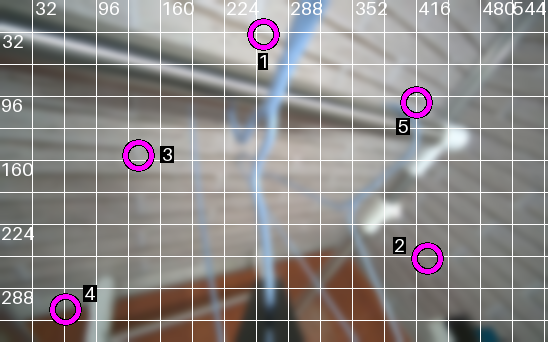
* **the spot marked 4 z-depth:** 390 mm.
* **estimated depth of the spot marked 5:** 475 mm.
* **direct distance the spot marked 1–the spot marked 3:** 252 mm.
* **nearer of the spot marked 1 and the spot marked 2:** The spot marked 1.
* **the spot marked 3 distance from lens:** 302 mm.
